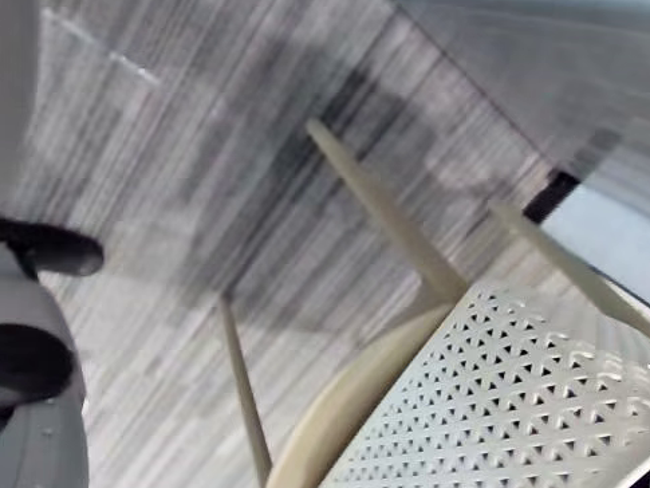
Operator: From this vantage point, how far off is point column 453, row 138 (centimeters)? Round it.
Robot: 75
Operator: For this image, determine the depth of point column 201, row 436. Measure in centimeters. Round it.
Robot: 91
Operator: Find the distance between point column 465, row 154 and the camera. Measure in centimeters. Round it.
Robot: 77
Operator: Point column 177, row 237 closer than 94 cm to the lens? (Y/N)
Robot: Y
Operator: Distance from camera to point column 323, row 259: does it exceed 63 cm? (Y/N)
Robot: Y
